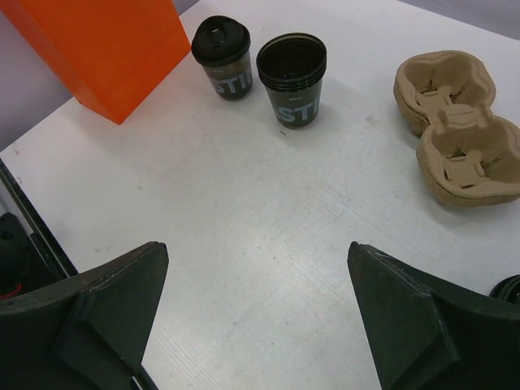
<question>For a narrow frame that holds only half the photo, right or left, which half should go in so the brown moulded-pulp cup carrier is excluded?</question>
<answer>left</answer>
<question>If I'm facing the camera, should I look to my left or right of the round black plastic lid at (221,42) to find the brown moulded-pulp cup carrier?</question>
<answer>left</answer>
